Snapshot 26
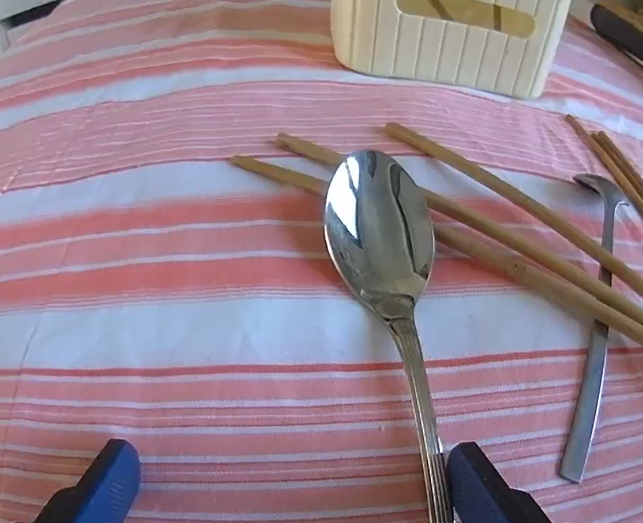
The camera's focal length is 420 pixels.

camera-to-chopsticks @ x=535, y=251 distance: 6.4 inches
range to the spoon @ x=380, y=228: 5.9 inches
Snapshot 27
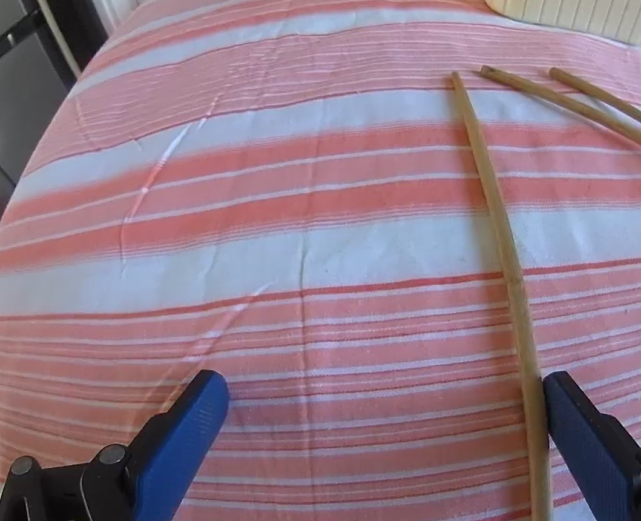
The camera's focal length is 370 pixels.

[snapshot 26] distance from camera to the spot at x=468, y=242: 6.5 inches
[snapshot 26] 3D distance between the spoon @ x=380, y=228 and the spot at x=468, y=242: 1.6 inches
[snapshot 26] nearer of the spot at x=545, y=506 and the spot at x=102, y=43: the spot at x=545, y=506
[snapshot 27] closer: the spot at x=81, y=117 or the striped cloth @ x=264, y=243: the striped cloth @ x=264, y=243
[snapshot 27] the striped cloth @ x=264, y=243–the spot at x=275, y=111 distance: 3.1 inches
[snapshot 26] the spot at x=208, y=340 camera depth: 5.2 inches
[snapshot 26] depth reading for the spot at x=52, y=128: 8.6 inches
